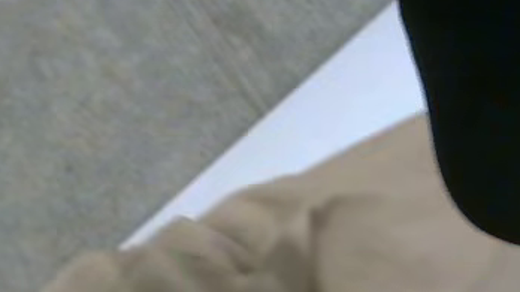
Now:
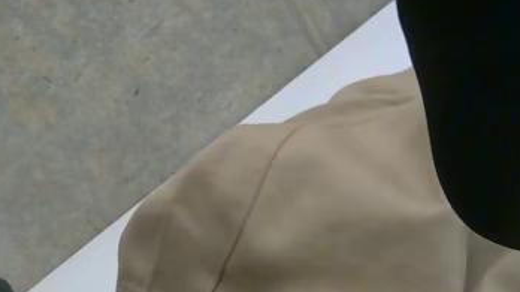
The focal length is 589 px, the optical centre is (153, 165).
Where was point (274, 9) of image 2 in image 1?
[209, 74]
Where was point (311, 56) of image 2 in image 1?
[252, 118]
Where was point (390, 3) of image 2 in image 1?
[333, 56]
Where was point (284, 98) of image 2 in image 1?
[225, 164]
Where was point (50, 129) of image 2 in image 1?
out of view
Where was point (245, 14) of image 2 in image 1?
[179, 80]
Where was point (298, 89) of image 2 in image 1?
[239, 154]
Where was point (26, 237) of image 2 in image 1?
out of view
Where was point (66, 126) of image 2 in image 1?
out of view
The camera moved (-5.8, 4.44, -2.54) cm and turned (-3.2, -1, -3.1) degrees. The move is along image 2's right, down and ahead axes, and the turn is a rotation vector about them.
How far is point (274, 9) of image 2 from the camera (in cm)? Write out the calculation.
Same point in image 1: (209, 74)
Lens distortion: small
Corrected for the turn = (209, 74) rotated by (3.2, 1, 3.1) degrees = (226, 43)
Parallax in x = 226 - 274 = -48 px
Pixels from centre = 226 - 153 = 73 px
Depth = (focal length * move right - pixels from centre * move ahead) / parallax = (589 * (-5.8) - 73 * (-2.54)) / (-48) = (-3416.2 - (-185.42)) / (-48) = -3230.78 / (-48) = 67.3 cm
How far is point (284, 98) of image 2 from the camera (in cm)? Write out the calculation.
Same point in image 1: (225, 164)
Lens distortion: small
Corrected for the turn = (225, 164) rotated by (3.2, 1, 3.1) degrees = (236, 135)
Parallax in x = 236 - 284 = -48 px
Pixels from centre = 236 - 153 = 83 px
Depth = (focal length * move right - pixels from centre * move ahead) / parallax = (589 * (-5.8) - 83 * (-2.54)) / (-48) = (-3416.2 - (-210.82)) / (-48) = -3205.38 / (-48) = 66.8 cm
